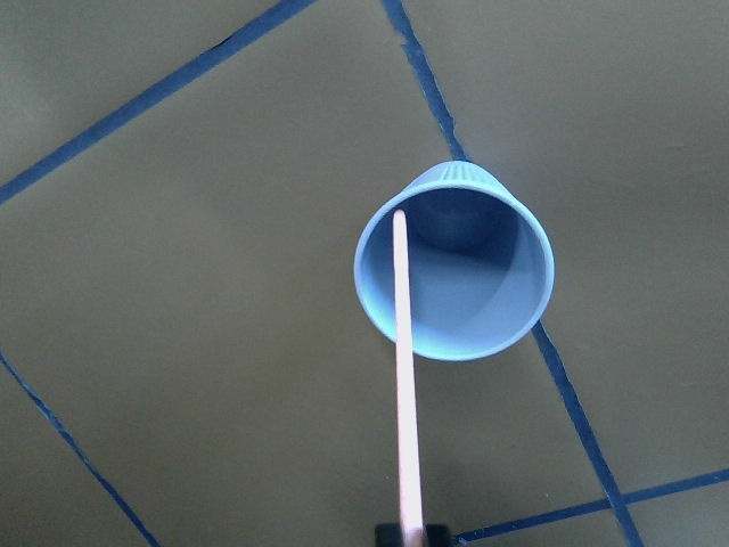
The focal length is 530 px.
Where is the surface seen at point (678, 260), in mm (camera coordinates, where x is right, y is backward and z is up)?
(184, -310, 7)

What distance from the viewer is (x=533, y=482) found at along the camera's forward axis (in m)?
0.389

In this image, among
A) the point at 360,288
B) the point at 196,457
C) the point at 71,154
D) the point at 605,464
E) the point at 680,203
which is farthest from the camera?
the point at 196,457

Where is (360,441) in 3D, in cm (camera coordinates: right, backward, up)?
(-0.4, -40.2, -13.0)

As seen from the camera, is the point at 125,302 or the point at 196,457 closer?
the point at 125,302

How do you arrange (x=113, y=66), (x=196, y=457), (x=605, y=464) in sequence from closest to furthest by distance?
(x=113, y=66), (x=605, y=464), (x=196, y=457)

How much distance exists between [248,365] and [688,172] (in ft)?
1.018

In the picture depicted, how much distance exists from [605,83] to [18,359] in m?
0.470

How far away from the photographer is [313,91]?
30.7 centimetres

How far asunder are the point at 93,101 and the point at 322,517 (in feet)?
1.176

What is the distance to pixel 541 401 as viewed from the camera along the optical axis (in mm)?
362

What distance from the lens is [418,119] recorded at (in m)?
0.303

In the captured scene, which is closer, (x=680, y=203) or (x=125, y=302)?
(x=680, y=203)

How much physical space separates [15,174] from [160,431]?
223 millimetres

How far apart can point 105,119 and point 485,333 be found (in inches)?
10.66

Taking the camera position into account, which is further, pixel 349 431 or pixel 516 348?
pixel 349 431

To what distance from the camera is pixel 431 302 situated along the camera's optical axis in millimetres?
276

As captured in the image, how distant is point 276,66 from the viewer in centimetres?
30.6

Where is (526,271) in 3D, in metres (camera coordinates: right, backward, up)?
(0.076, -0.248, 0.000)

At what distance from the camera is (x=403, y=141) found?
0.310 metres

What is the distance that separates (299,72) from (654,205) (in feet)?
0.714

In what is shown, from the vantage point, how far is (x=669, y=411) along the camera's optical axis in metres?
0.348

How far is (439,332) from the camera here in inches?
10.02
